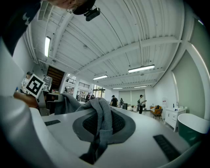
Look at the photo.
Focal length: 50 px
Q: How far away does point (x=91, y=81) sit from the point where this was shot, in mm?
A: 4466
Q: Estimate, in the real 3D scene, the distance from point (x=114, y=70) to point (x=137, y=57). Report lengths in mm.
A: 1384
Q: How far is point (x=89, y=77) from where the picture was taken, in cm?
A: 430.5
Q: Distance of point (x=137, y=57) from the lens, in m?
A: 1.716
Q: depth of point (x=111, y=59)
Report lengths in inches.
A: 81.1
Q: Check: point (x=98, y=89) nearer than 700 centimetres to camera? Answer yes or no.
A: Yes
